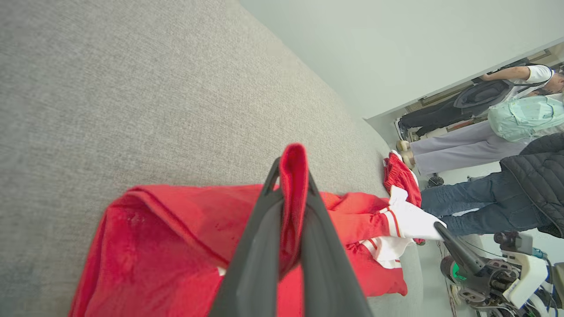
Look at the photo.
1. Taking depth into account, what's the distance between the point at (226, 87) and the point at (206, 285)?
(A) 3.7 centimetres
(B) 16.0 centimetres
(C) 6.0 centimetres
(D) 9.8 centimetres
(B) 16.0 centimetres
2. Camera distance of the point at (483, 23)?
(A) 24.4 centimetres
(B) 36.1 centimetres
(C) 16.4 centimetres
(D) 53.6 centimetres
(D) 53.6 centimetres
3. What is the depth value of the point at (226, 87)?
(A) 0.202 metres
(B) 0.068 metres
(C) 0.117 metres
(A) 0.202 metres
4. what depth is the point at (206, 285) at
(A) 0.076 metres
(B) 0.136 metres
(B) 0.136 metres
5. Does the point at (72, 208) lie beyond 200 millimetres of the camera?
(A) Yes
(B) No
(B) No
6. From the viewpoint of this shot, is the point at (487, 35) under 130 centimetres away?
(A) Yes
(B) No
(A) Yes
